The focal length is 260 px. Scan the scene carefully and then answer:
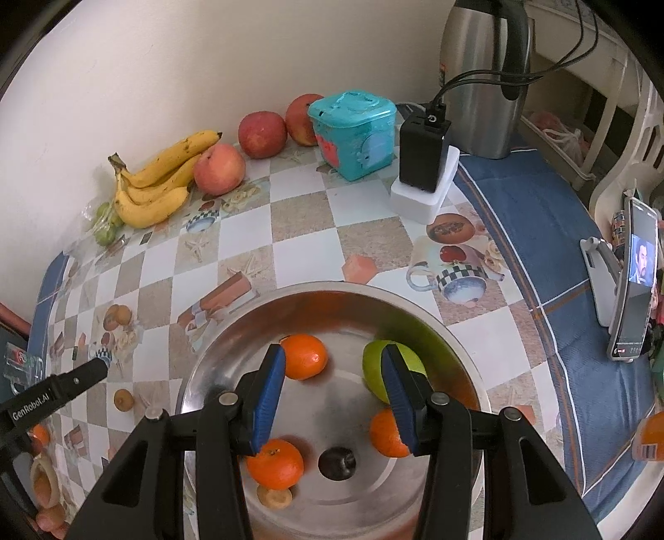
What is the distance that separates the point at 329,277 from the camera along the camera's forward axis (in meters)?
0.228

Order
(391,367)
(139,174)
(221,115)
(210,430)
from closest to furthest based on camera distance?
1. (210,430)
2. (391,367)
3. (139,174)
4. (221,115)

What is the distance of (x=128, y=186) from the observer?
31.4cm

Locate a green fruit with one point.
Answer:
(376, 368)

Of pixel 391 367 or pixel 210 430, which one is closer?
pixel 210 430

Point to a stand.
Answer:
[600,290]

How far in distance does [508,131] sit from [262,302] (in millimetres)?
381

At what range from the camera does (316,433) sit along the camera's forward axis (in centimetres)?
17.2

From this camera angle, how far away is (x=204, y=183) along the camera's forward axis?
0.284 meters

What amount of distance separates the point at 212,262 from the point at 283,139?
0.204 metres

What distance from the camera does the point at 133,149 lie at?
1.042ft

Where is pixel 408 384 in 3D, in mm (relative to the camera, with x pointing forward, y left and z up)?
(82, -27, -35)

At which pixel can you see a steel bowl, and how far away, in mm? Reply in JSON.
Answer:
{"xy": [452, 345], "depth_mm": 154}

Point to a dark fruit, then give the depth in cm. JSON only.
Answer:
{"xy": [337, 463], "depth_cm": 14.1}

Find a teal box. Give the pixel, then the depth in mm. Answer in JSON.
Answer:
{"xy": [353, 133], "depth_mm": 220}

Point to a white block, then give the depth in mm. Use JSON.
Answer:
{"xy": [413, 201], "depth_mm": 223}

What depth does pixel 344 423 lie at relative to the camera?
17.3 cm

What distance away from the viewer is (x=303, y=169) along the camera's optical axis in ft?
1.005

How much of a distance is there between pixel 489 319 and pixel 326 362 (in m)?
0.143

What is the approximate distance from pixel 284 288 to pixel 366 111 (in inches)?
7.50

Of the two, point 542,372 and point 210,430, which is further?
point 542,372

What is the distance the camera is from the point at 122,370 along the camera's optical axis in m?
0.223

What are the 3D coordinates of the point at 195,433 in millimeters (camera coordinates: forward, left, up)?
(64, 44, -48)
